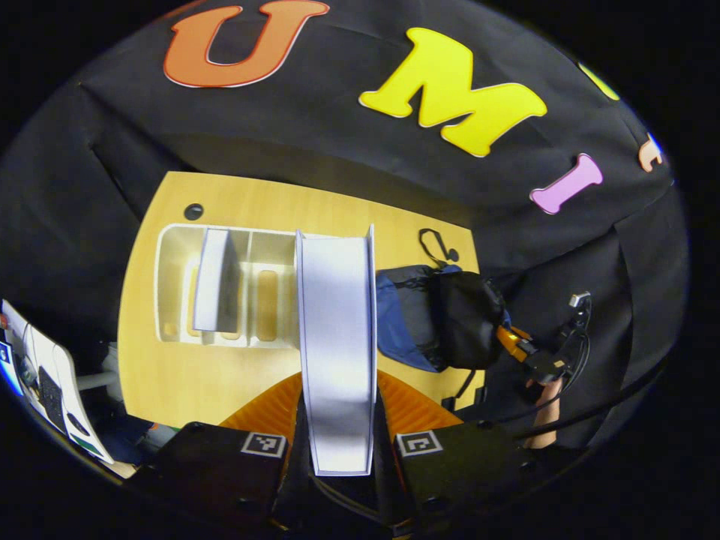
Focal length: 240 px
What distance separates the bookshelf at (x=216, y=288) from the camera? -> 26.7 centimetres
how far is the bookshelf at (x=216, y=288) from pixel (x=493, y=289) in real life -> 50.8 centimetres
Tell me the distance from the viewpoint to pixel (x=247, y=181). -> 56.1 centimetres
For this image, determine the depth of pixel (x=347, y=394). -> 10.8 centimetres
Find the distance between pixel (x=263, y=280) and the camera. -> 49.7 centimetres
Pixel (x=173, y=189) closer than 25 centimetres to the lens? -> no
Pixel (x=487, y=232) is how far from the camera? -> 82.3 centimetres
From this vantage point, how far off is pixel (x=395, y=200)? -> 70.3 centimetres
